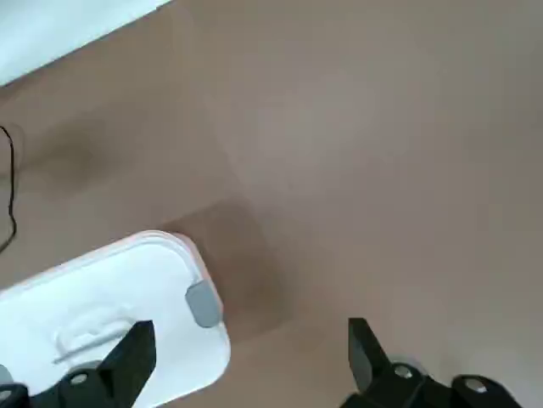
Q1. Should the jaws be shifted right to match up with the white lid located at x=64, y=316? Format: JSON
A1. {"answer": false}

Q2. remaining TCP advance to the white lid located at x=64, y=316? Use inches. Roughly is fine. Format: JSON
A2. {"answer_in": 11}

